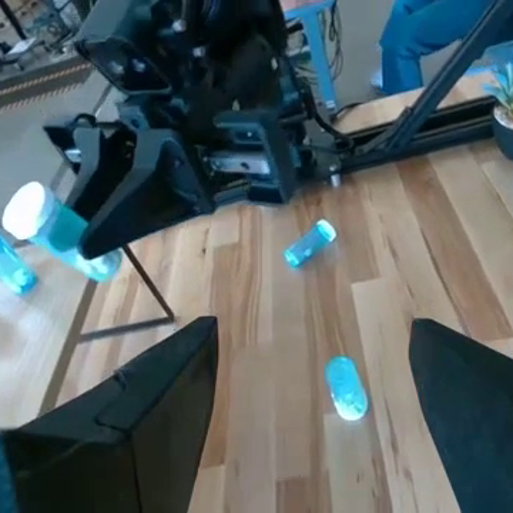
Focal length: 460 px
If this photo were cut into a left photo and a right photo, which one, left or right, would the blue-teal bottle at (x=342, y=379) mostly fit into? right
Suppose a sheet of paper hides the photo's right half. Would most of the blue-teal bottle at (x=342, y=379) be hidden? yes
